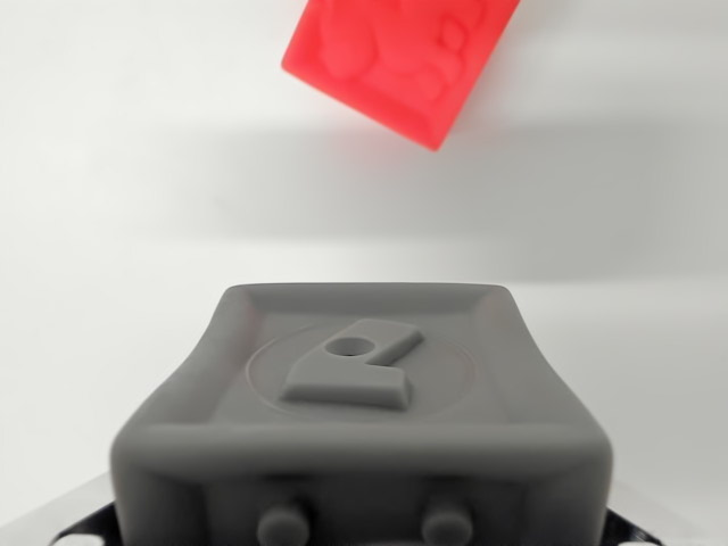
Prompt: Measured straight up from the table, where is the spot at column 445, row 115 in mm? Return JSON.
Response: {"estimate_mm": 51}

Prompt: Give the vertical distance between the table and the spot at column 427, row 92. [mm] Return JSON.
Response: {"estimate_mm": 51}

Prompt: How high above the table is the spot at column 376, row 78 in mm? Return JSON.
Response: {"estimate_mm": 51}

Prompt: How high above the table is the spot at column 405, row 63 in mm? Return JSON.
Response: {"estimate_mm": 52}

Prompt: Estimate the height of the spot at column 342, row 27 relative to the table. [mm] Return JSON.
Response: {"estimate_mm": 52}

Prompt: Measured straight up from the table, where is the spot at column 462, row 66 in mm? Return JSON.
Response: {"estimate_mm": 52}

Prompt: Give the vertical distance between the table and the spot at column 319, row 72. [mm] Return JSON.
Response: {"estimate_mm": 52}

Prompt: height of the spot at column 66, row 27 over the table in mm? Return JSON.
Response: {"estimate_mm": 0}

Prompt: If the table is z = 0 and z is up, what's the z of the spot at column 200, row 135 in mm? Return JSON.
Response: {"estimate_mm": 0}

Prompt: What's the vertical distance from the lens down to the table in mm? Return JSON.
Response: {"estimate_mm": 235}

